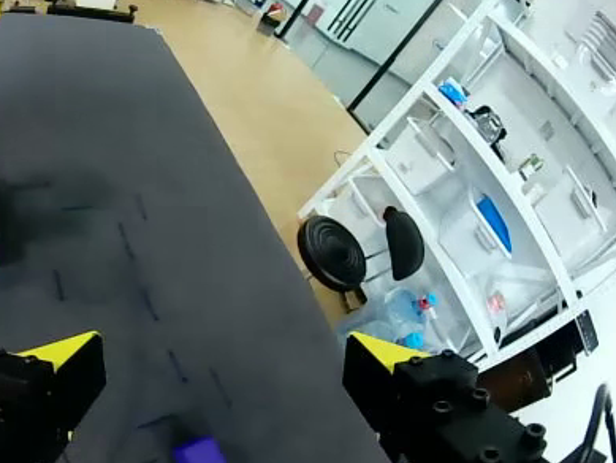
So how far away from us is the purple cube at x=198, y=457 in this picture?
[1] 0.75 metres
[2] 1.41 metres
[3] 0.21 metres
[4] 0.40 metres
3
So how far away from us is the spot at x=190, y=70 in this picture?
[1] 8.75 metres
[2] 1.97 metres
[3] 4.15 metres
2
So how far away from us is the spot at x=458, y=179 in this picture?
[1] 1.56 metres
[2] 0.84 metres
1
